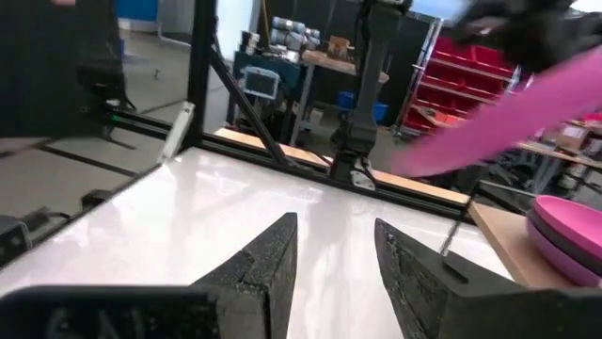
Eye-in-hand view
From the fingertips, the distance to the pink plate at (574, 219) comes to 321mm.
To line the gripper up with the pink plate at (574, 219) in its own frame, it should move 258mm right and 94mm down.
